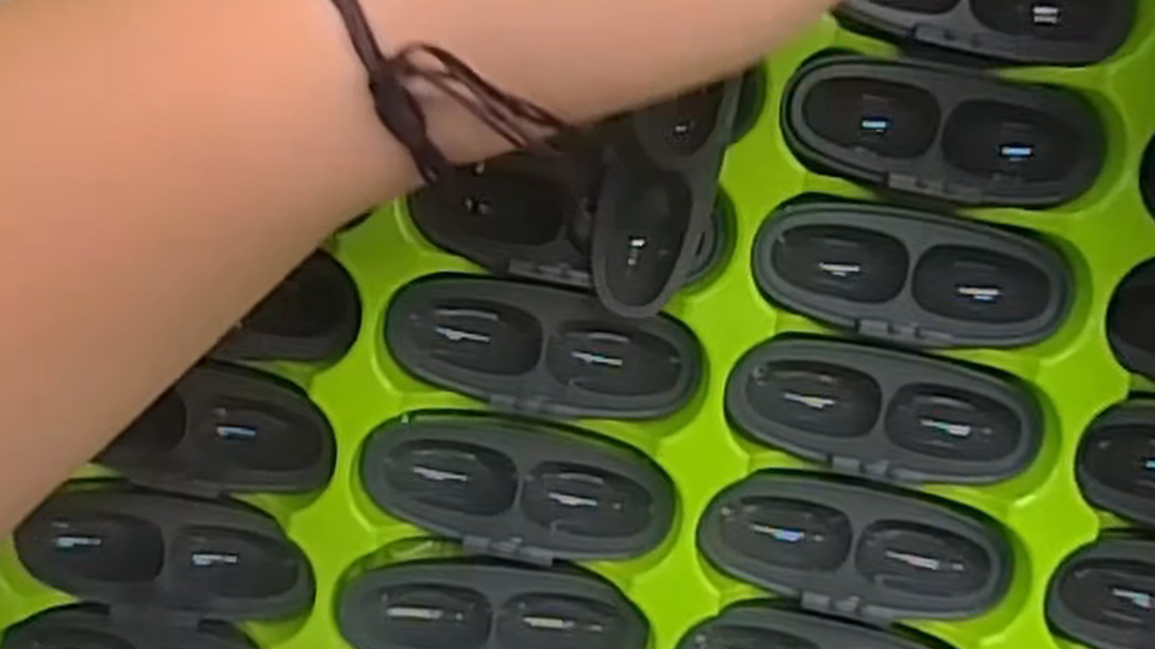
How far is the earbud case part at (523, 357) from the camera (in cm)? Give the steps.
Edges: (384, 315), (701, 384)
Physical span ≈ 7.1 cm
Span in the image = √((701 − 384)² + (384 − 315)²) = 324 px
Focal length ≈ 1130 px
Depth = focal length × physical span ÷ span in the image = 1130 × 7.1 ÷ 324 = 24.8 cm
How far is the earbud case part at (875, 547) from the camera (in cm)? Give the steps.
Edges: (701, 519), (1014, 576)
Physical span ≈ 7.1 cm
Span in the image = √((1014 − 701)² + (576 − 519)²) = 318 px
Depth = focal length × physical span ÷ span in the image = 1130 × 7.1 ÷ 318 = 25.2 cm
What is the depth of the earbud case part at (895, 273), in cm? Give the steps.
Edges: (753, 245), (1074, 307)
Physical span ≈ 7.1 cm
Span in the image = √((1074 − 753)² + (307 − 245)²) = 327 px
Depth = focal length × physical span ÷ span in the image = 1130 × 7.1 ÷ 327 = 24.5 cm
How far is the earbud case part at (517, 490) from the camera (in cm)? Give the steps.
Edges: (359, 459), (673, 518)
Physical span ≈ 7.2 cm
Span in the image = √((673 − 359)² + (518 − 459)²) = 319 px
Depth = focal length × physical span ÷ span in the image = 1130 × 7.2 ÷ 319 = 25.5 cm
